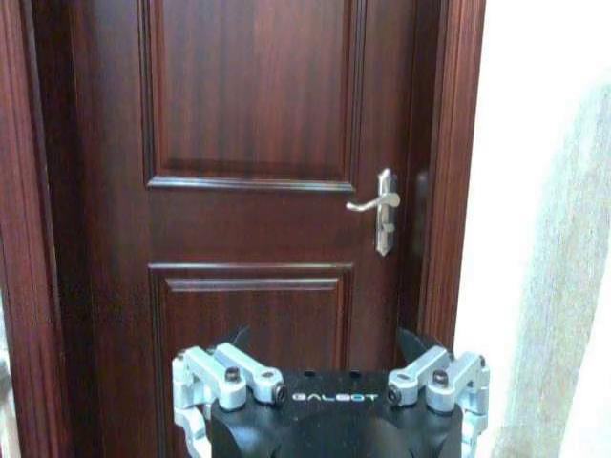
How far from the camera would you say pixel (480, 224) is?
1. 66.0 cm
2. 122.0 cm

1

how far away is pixel (581, 419) from the camera in this shot
1. 47.0 cm
2. 74.2 cm

2

Assess if pixel (20, 158) is at a larger distance from the camera than pixel (422, 20).
1. No
2. Yes

1

distance from camera to pixel (36, 156)?
1. 54.2 cm
2. 104.0 cm

1

